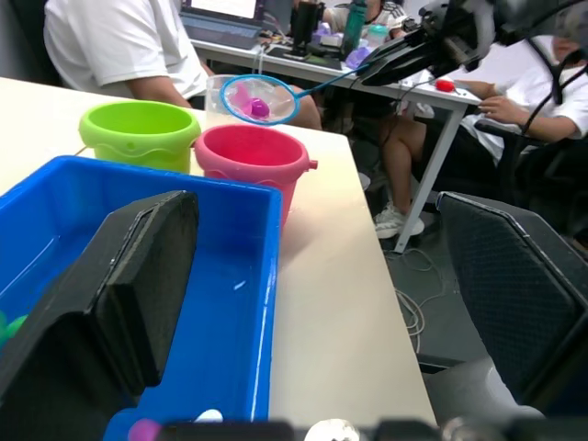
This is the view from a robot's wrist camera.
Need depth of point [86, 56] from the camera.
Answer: 30.7 inches
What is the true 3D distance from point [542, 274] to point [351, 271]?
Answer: 12.1 inches
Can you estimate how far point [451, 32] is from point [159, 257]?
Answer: 14.0 inches
